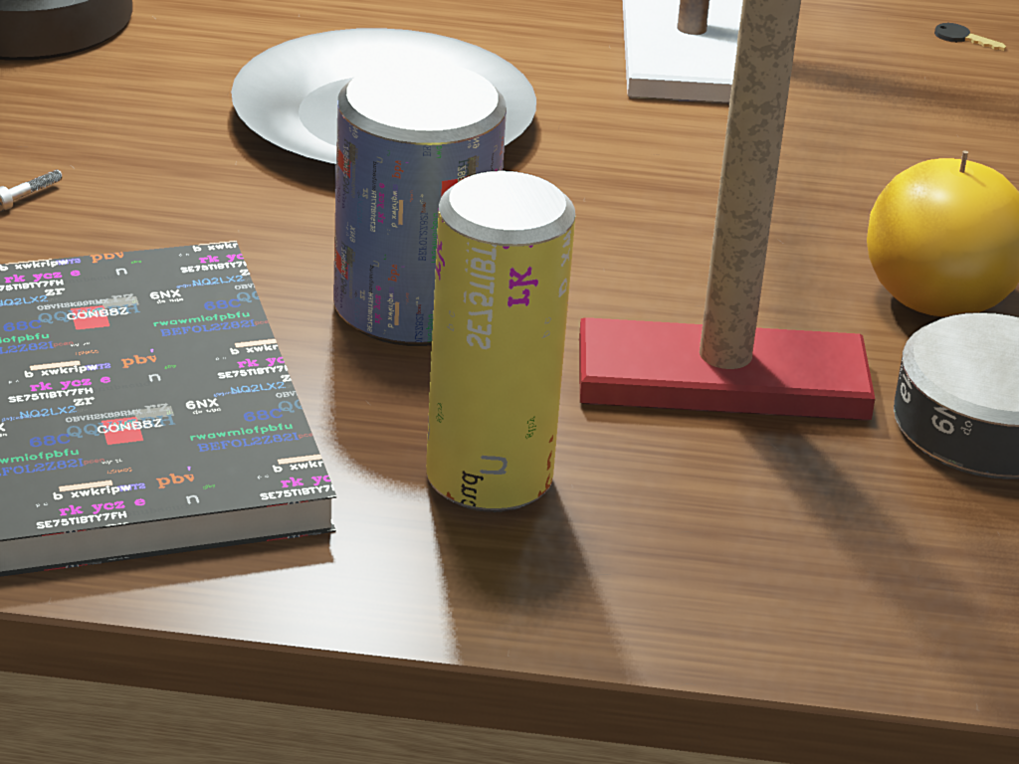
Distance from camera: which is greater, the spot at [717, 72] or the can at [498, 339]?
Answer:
spot at [717, 72]
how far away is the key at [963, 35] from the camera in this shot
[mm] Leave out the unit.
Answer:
1384
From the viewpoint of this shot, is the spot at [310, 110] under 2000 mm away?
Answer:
Yes
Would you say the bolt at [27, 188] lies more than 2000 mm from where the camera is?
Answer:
No
